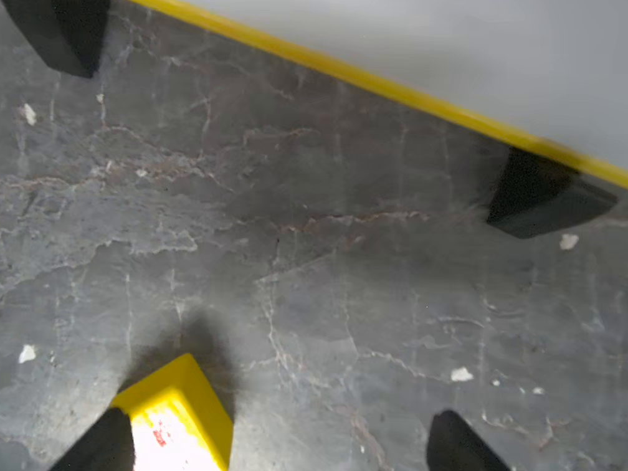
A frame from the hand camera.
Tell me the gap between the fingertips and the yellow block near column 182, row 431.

1.4 inches

